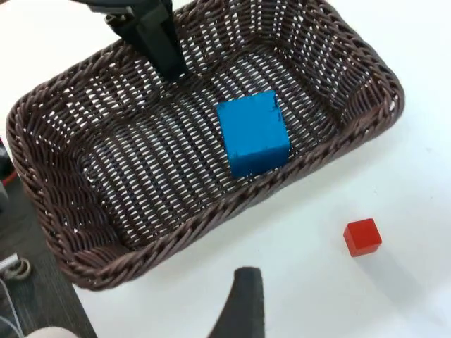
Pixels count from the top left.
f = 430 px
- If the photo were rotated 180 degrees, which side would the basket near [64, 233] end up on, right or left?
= right
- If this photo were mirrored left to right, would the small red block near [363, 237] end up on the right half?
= no
